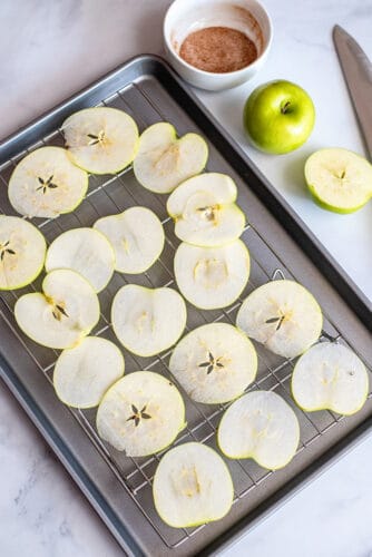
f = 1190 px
Operator: Guess how far the apple slice at <140, 413> is from the lens.
Robot: About 42 inches
Operator: How far away does the brown spice powder at <218, 49> sit from the point where this was shot?
Robot: About 46 inches
Operator: Checking: how far is the whole green apple at <279, 117> from my camera right now?
Robot: About 44 inches
